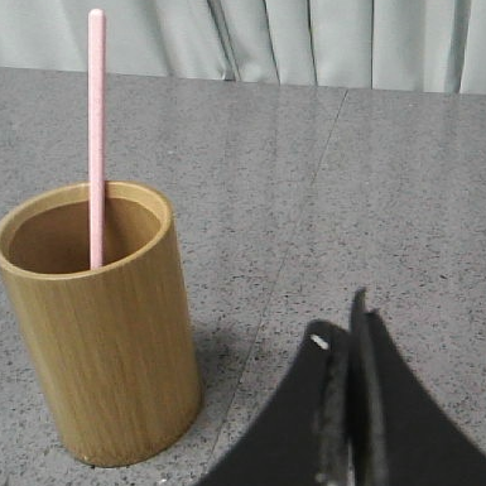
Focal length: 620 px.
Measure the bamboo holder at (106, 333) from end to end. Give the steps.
Physical size: about 14.9 cm
Edge pixels: (65, 186), (161, 448)
Size in the image = sqrt((161 - 65)^2 + (448 - 186)^2) = 279 px
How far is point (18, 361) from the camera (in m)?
0.397
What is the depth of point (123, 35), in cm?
80.0
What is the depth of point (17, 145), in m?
0.652
